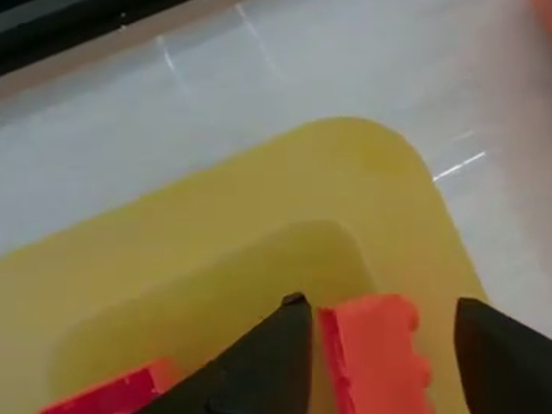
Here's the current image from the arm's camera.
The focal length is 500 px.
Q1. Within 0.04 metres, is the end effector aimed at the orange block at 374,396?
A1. Yes.

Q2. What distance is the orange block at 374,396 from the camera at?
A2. 0.120 metres.

